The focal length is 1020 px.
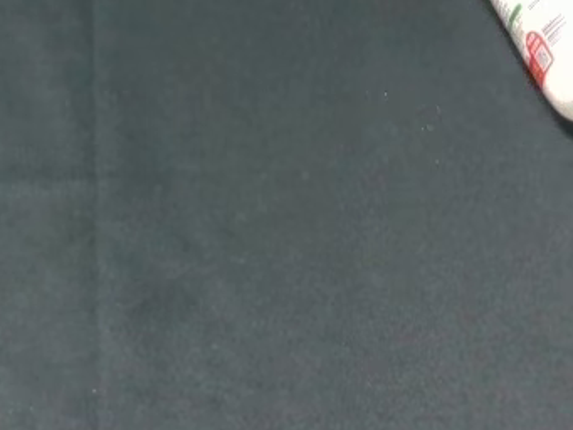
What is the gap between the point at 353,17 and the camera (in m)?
0.440

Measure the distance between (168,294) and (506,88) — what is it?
0.545 ft

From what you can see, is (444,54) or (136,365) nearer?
(136,365)

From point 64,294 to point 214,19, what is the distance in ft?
0.455

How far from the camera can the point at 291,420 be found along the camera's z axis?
35.8 centimetres

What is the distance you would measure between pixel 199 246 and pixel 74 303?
0.166 feet

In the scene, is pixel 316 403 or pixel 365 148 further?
pixel 365 148

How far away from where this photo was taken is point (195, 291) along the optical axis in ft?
1.236

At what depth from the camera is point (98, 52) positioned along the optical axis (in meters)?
0.422

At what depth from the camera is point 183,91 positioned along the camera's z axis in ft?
1.366

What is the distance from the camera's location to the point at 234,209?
39.4 centimetres

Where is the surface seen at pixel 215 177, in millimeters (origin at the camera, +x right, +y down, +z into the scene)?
(-28, -15, 399)

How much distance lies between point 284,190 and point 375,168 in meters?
0.038

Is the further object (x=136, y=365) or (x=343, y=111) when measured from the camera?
(x=343, y=111)

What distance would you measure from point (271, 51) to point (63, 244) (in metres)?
0.122

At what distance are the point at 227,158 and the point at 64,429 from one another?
4.77 inches

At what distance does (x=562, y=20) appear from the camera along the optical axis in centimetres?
39.6

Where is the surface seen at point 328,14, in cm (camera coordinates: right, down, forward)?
(1.8, -8.7, 44.0)

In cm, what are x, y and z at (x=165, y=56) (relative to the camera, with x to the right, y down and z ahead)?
(-5.1, -6.7, 42.3)

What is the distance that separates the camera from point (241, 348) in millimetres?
369

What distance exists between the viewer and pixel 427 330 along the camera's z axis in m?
0.377
